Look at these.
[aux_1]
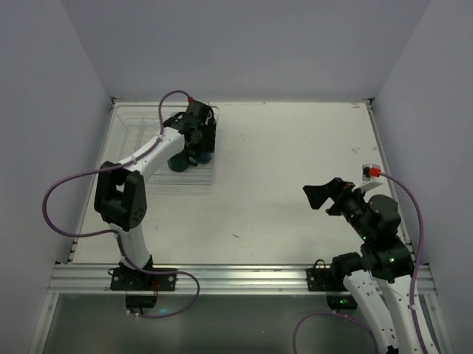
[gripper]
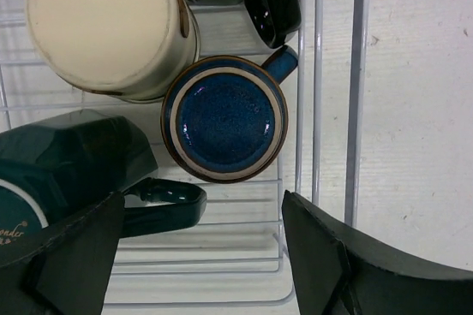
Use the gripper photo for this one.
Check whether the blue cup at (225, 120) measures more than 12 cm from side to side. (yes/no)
No.

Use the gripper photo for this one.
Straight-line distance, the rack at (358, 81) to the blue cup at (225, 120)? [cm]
13.3

